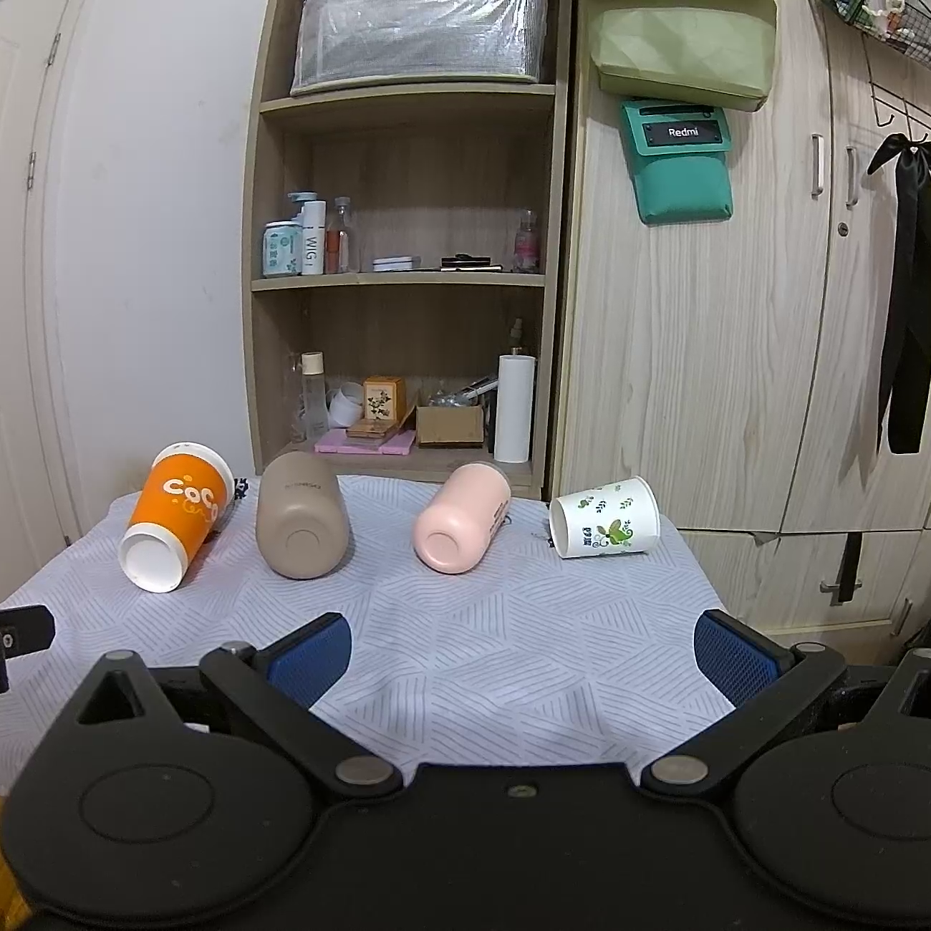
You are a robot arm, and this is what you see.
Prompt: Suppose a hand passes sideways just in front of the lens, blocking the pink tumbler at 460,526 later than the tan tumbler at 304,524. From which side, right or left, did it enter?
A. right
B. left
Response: B

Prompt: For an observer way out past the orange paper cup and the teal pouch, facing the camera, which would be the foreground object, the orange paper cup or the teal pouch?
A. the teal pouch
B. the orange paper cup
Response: A

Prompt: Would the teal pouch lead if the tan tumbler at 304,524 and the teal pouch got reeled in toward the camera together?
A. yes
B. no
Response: B

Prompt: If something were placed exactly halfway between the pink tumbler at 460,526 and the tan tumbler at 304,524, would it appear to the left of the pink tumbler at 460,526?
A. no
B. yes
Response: B

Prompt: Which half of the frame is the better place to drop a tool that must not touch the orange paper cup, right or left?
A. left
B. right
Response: B

